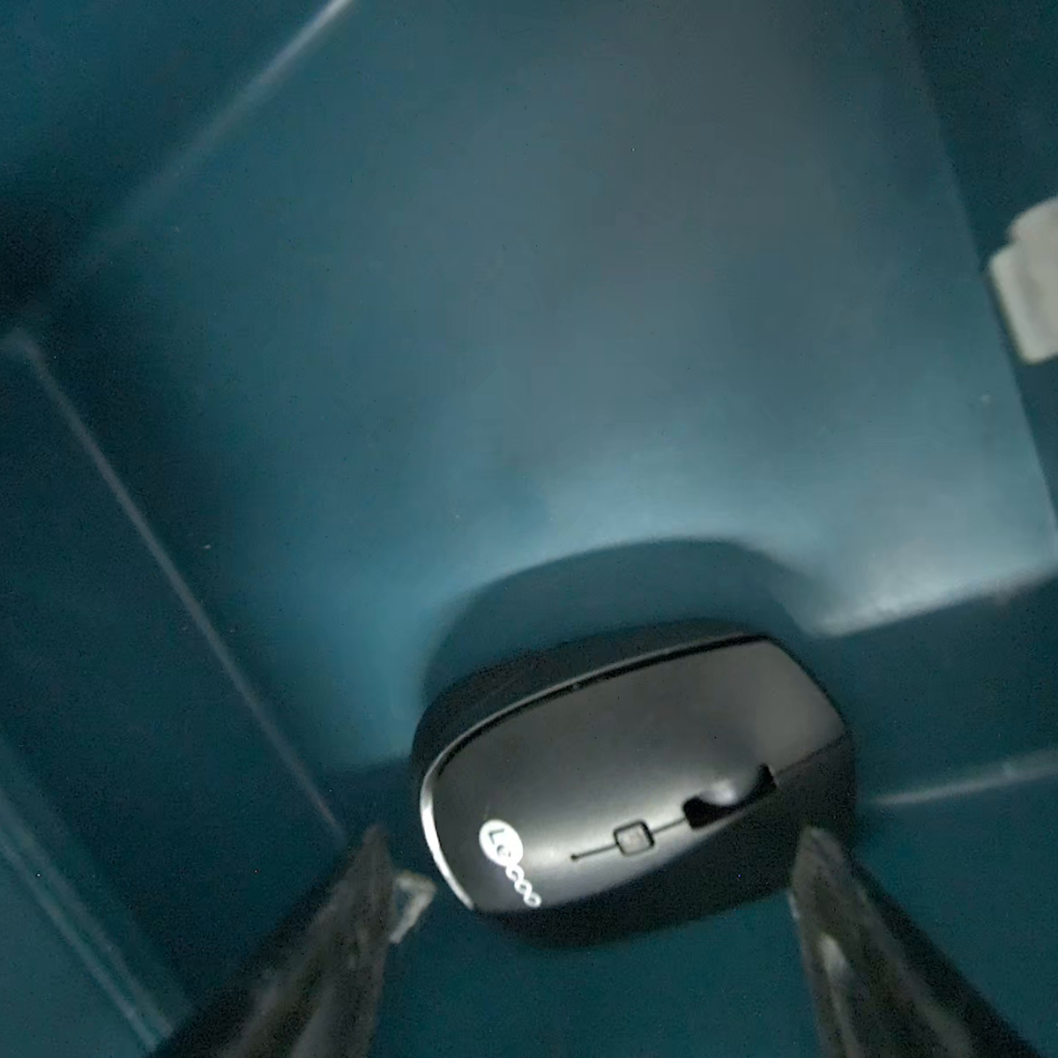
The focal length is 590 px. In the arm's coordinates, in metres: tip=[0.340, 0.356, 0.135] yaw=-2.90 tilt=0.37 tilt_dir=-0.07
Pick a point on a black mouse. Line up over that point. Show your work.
Black mouse: pixel (633, 778)
Spot straight below the gripper: (660, 753)
Offset right in the image ≈ -0.005 m
Offset up in the image ≈ -0.005 m
Image right, in the arm's axes = (cos(yaw), sin(yaw)) = (cos(-2.90), sin(-2.90)) = (-0.971, -0.239)
Image up, in the arm's axes = (-sin(yaw), cos(yaw)) = (0.239, -0.971)
Move = offset right * image right + offset up * image up = -0.005 * (-0.971, -0.239) + (-0.005) * (0.239, -0.971) = (0.004, 0.006) m
Target = tip + move = (0.340, 0.356) + (0.004, 0.006) = (0.344, 0.362) m
Length of the move = sqrt(0.004^2 + 0.006^2) = 0.007 m
Lined up to begin with (within 0.02 m)? 0.007 < 0.02, so yes
